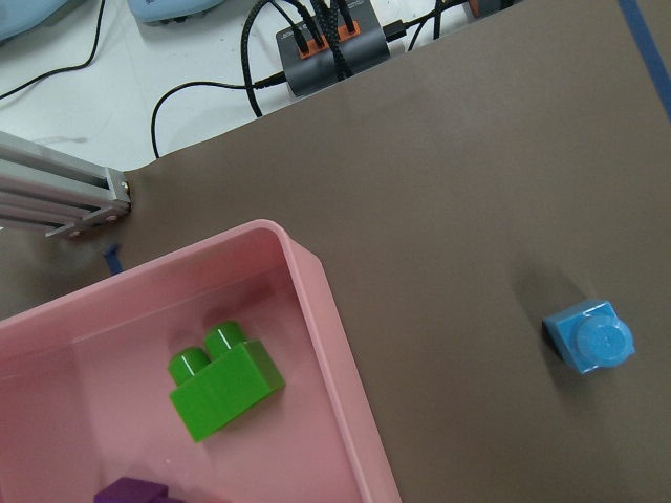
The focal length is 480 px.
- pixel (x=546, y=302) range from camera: 31.1 cm
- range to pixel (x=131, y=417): 36.3 cm
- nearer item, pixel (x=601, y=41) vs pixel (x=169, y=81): pixel (x=601, y=41)
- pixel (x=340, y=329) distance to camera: 31.7 cm
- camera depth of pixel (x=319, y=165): 34.8 cm
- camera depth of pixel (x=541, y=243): 31.4 cm
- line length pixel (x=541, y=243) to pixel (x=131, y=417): 31.8 cm
